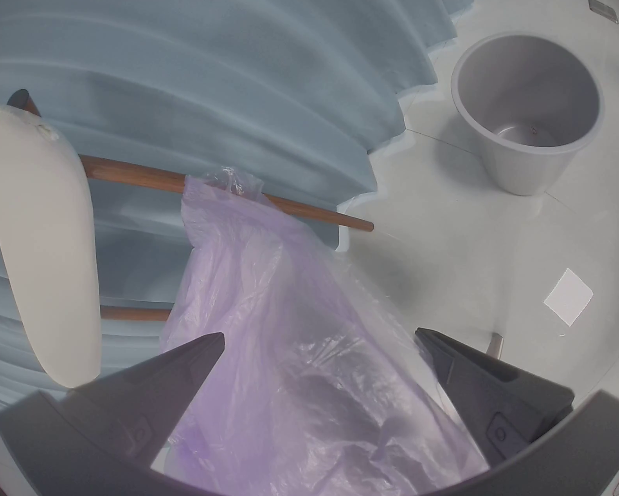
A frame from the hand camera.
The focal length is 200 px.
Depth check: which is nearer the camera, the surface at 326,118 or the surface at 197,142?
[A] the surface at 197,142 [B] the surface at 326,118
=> [A]
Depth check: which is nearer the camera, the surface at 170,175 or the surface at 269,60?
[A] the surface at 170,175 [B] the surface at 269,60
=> [A]
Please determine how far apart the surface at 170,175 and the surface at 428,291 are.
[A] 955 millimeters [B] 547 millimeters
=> [B]
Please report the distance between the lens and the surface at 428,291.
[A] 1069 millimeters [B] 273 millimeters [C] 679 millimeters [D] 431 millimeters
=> [D]
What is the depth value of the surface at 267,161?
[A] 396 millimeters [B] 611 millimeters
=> [A]
